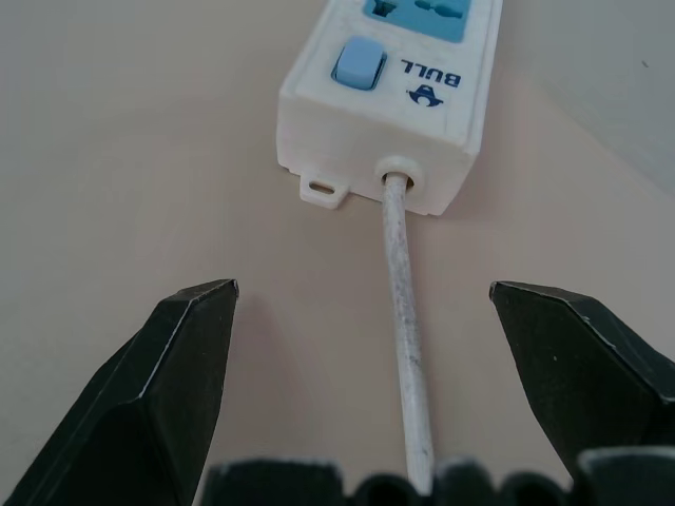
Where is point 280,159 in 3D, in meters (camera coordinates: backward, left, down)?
(-0.140, 0.017, -0.031)

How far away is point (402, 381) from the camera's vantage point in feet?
0.353

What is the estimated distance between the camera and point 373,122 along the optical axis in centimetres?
12.1

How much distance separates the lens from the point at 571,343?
0.232ft

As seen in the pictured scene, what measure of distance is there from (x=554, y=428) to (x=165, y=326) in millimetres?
72

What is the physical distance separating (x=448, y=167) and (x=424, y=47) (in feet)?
0.148

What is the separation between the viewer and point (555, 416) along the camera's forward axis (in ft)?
0.248

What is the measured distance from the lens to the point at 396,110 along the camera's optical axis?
0.400 ft

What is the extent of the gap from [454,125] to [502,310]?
0.191ft

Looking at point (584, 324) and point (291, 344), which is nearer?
point (584, 324)

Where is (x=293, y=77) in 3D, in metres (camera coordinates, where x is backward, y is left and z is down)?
(-0.123, 0.011, -0.052)

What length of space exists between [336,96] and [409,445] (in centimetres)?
9.6

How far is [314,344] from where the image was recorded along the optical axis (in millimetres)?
122

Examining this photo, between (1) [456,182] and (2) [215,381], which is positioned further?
(1) [456,182]

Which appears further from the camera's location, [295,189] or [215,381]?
[295,189]

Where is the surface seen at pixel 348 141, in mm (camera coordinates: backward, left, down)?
(-128, -5, -34)

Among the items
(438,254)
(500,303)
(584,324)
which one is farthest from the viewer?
(438,254)

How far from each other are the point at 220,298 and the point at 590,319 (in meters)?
0.070

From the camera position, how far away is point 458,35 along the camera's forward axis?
147 mm

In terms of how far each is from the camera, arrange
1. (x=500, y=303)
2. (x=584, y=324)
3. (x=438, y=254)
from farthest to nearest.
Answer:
(x=438, y=254)
(x=500, y=303)
(x=584, y=324)

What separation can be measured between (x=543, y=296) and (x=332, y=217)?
0.080m

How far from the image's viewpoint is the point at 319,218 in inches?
5.70

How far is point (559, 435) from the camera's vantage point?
0.075 meters
